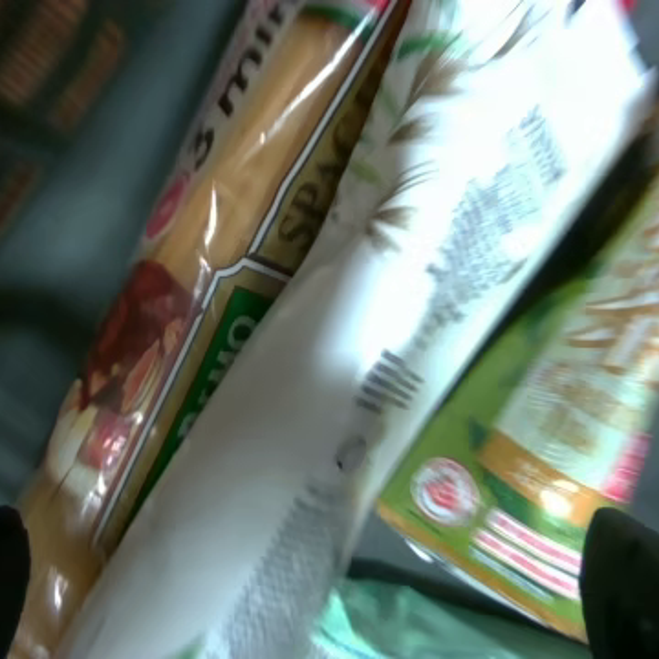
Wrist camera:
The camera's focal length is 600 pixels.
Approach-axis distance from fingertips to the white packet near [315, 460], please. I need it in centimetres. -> 1.0cm
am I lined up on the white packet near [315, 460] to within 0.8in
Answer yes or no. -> yes
